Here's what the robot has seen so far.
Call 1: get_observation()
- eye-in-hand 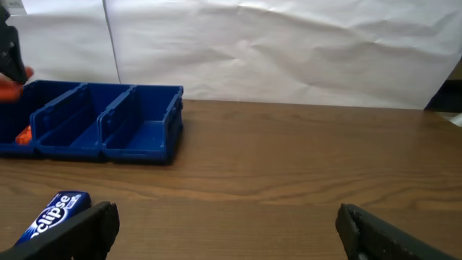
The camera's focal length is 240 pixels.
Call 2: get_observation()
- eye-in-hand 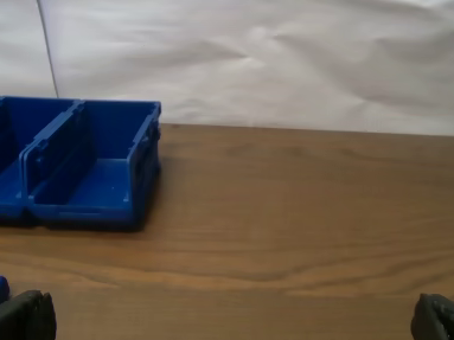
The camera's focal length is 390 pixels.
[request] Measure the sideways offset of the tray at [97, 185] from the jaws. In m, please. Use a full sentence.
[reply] Compared with the fingertips, the tray at [97, 185] sits off to the side by 0.168 m left.
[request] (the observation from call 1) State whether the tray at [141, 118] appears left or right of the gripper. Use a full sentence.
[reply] Horizontally, the tray at [141, 118] is offset from the gripper to the left.
